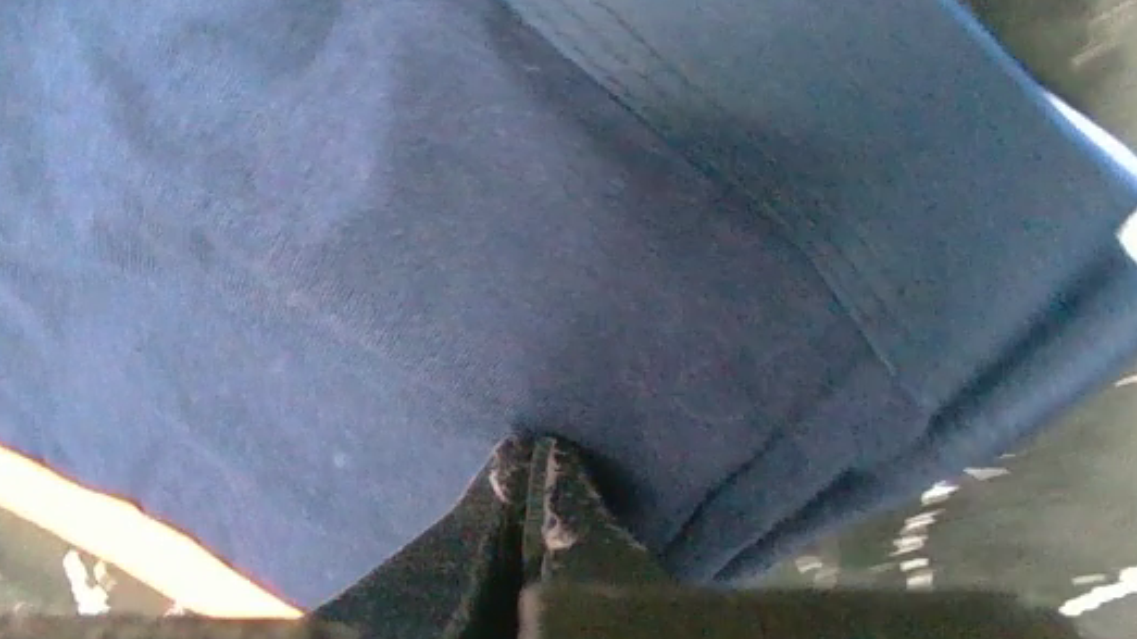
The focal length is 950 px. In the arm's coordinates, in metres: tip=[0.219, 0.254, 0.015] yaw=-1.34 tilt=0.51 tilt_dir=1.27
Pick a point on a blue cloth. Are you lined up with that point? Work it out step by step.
Blue cloth: at (340, 142)
Where the gripper would land: (538, 449)
Offset right in the image ~ -0.028 m
Offset up in the image ~ 0.049 m
Image right, in the arm's axes = (cos(yaw), sin(yaw)) = (cos(-1.34), sin(-1.34)) = (0.229, -0.973)
Image up, in the arm's axes = (-sin(yaw), cos(yaw)) = (0.973, 0.229)
Move = offset right * image right + offset up * image up = -0.028 * (0.229, -0.973) + 0.049 * (0.973, 0.229) = (0.041, 0.038) m
Goal = tip + move = (0.219, 0.254) + (0.041, 0.038) = (0.260, 0.292) m
Distance to move = sqrt(0.041**2 + 0.038**2) = 0.056 m
Lined up (within 0.02 m)? 0.056 >= 0.02, so no
